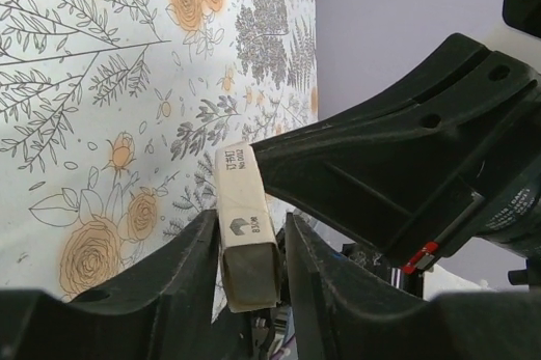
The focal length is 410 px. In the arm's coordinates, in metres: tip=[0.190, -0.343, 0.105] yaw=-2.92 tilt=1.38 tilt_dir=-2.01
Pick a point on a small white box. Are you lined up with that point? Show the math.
Small white box: pixel (243, 201)
Going straight down, the gripper lands at: (68, 214)
Error right in the image ≈ -0.015 m, ignoring height (the point only appears right of the landing spot because of the viewpoint)
Error up in the image ≈ 0.008 m
Image right, in the arm's axes = (cos(yaw), sin(yaw)) = (cos(-2.92), sin(-2.92)) = (-0.976, -0.220)
Image up, in the arm's axes = (-sin(yaw), cos(yaw)) = (0.220, -0.976)
Move = error right × image right + error up × image up = -0.015 × (-0.976, -0.220) + 0.008 × (0.220, -0.976) = (0.016, -0.005) m
Goal = tip + move = (0.190, -0.343) + (0.016, -0.005) = (0.206, -0.348) m
Distance to move = √(0.016² + (-0.005)²) = 0.017 m
Lined up (within 0.02 m)? 0.017 < 0.02, so yes
